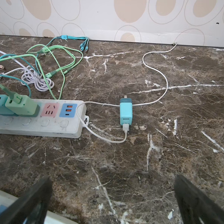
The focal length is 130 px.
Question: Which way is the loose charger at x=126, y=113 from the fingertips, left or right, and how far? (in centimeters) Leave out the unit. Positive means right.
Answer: 2.9

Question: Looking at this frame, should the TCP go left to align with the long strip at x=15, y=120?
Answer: Yes

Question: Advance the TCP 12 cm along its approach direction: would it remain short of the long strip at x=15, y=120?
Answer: Yes

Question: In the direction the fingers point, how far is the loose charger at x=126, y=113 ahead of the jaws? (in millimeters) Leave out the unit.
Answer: 166

